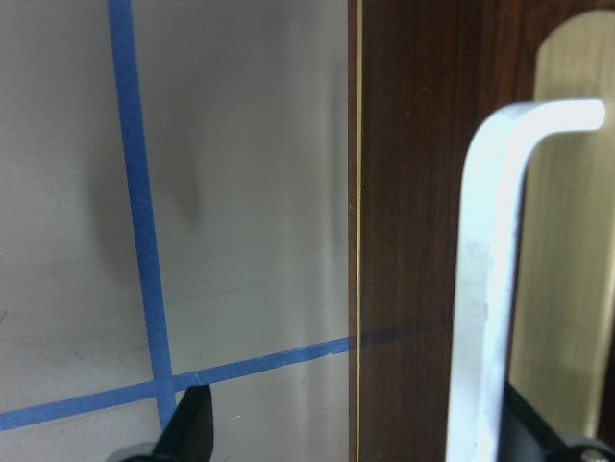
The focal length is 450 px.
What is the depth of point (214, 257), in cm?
24.2
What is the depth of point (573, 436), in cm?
12.5
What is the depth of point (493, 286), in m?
0.11
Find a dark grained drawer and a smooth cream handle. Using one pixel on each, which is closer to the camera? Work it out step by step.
Dark grained drawer: pixel (413, 192), depth ≈ 19.4 cm
Smooth cream handle: pixel (485, 290), depth ≈ 10.8 cm
Depths: 10.8 < 19.4
Closer to the camera: smooth cream handle
